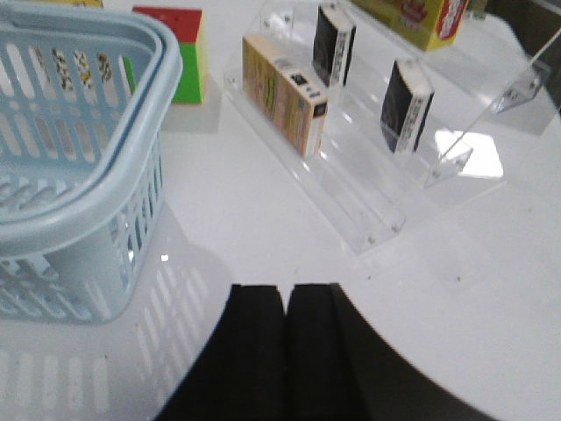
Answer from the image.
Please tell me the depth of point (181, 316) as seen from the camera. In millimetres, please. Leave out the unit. 383
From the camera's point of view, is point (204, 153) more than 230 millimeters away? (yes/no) Yes
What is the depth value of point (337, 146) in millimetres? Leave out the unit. 539
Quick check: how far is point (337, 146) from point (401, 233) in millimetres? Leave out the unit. 142
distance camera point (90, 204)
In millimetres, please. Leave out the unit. 222
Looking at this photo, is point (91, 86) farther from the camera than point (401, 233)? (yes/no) No
